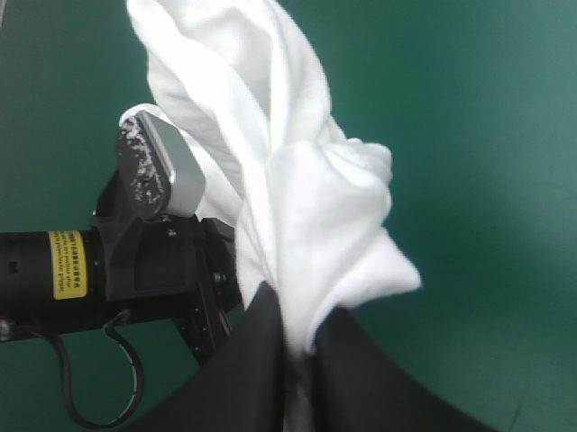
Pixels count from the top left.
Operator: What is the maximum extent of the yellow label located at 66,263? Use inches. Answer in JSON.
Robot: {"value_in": 1.5}
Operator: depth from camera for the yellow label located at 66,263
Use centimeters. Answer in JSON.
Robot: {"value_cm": 24.1}
